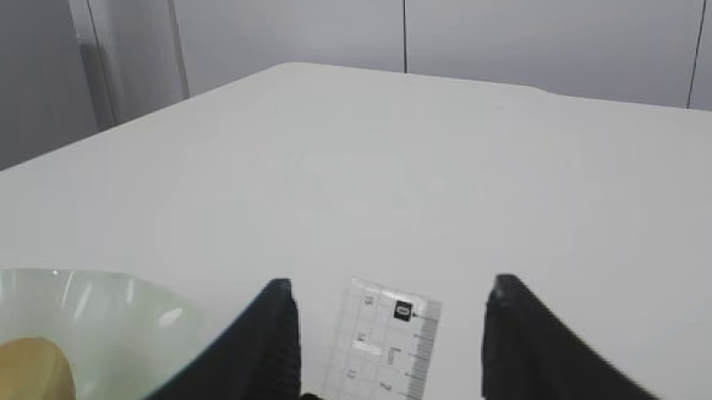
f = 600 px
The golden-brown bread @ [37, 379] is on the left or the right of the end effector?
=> Left.
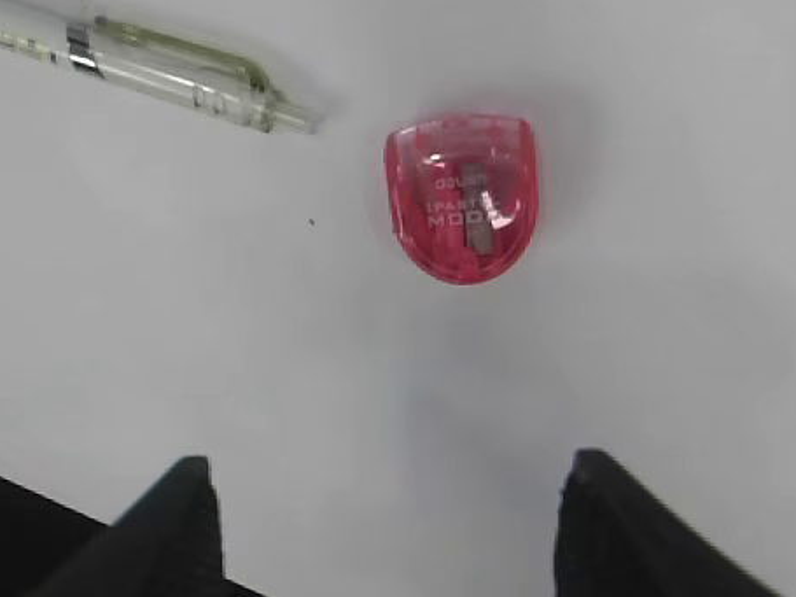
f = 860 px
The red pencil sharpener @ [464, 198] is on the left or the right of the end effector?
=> Right.
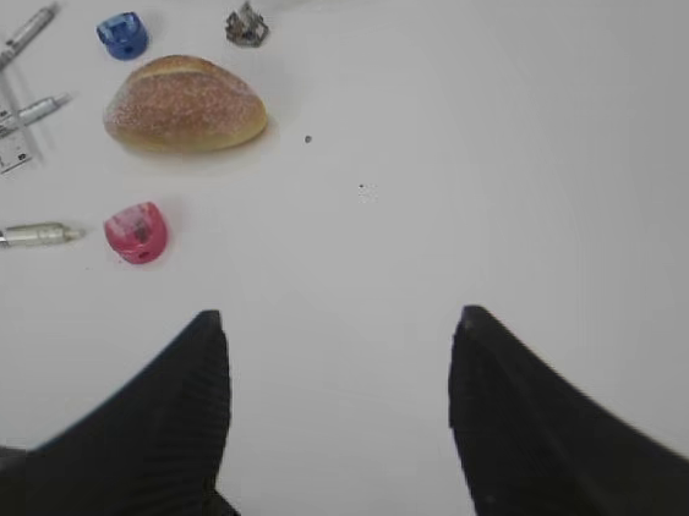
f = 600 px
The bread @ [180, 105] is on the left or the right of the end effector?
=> Left.
